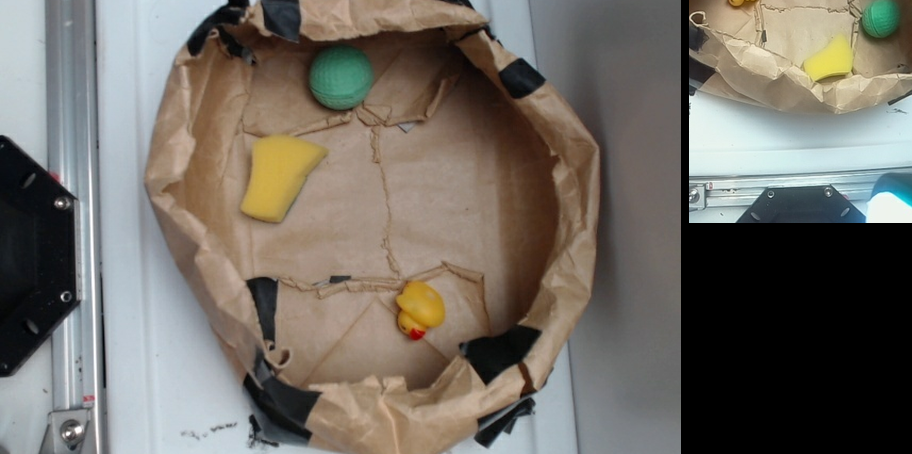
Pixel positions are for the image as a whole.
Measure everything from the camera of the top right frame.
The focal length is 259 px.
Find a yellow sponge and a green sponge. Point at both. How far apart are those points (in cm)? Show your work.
Yellow sponge: at (832, 60), depth: about 27.1 cm
Green sponge: at (881, 17), depth: about 26.3 cm
Difference across the image: about 6.7 cm
Depth difference = 27.1 - 26.3 = 0.8 cm
Straight-line distance = sqrt(difference across the image^2 + depth difference^2) = sqrt(6.7^2 + 0.8^2) = 6.7 cm
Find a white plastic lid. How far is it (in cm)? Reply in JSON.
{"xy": [802, 142], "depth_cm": 28.6}
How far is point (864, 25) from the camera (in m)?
0.28
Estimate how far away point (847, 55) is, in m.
0.27
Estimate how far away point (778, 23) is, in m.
0.30
